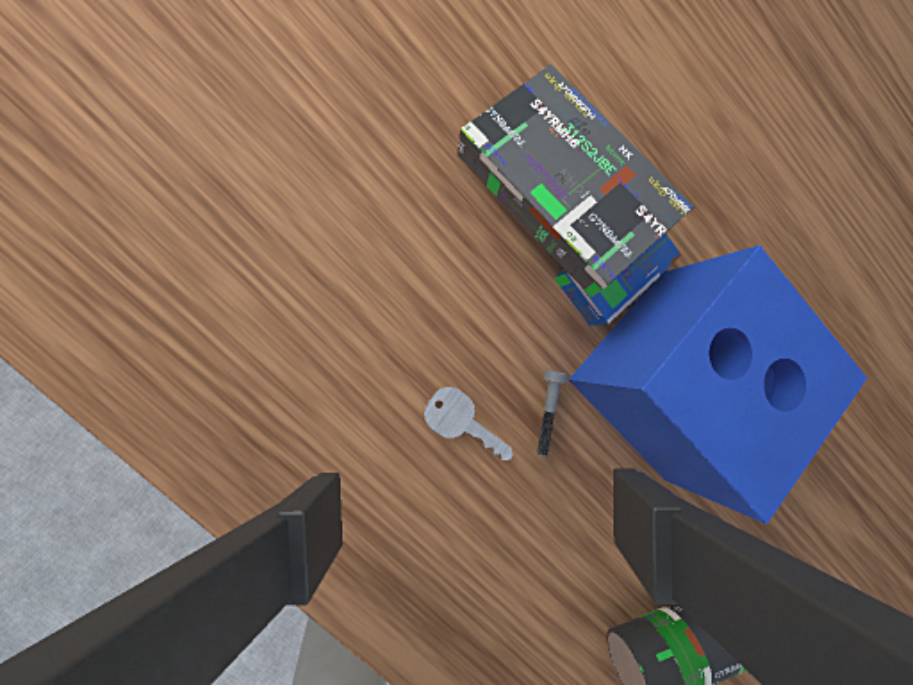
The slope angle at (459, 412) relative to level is 0°.
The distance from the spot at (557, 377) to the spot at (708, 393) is 0.062m.
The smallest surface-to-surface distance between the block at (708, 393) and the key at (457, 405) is 0.046m.
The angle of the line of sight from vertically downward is 12°.
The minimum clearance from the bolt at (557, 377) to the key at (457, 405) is 0.012m.
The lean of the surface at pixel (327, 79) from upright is 90°.
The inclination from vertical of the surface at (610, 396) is 0°.
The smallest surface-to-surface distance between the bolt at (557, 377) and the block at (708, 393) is 0.005m.
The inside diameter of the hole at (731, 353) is 0.021m.
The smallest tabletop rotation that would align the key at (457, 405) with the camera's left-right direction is 37°.
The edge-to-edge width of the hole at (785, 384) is 0.022m.
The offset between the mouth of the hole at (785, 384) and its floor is 0.013m.
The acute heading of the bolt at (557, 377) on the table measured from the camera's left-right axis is 79°.
